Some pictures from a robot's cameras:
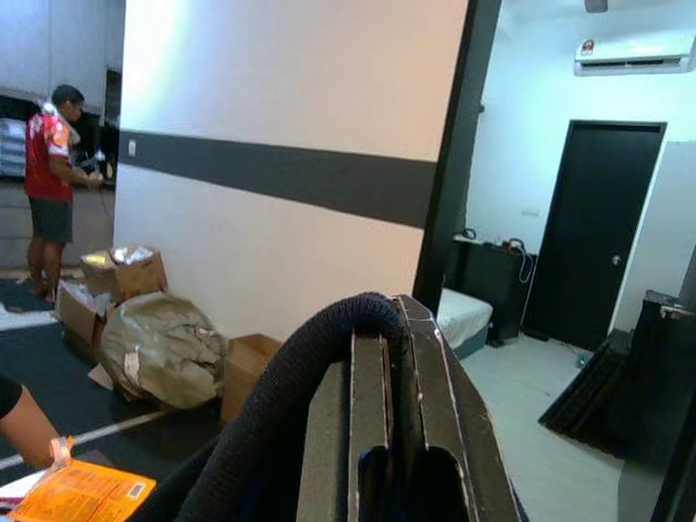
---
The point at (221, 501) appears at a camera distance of 3.2 in.
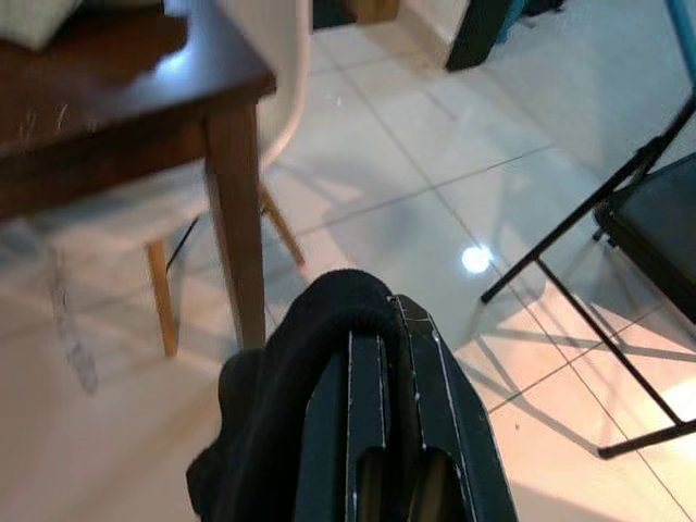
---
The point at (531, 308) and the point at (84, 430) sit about 40.2 in from each other.
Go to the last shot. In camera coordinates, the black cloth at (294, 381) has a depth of 3.5 in.
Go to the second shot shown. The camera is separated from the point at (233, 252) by 21.2 in.
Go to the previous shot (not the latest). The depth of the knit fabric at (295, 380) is 3.4 in.
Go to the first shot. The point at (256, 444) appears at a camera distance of 3.3 in.
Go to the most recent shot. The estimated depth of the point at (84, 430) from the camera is 32.6 in.
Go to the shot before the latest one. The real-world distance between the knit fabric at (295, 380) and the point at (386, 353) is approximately 0.7 in.
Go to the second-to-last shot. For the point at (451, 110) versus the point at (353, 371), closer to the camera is the point at (353, 371).
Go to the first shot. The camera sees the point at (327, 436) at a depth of 2.7 in.
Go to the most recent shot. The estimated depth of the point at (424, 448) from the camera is 2.5 in.
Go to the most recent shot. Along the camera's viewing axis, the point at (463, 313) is 42.4 in out.
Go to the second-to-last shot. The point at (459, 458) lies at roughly 2.4 in from the camera.
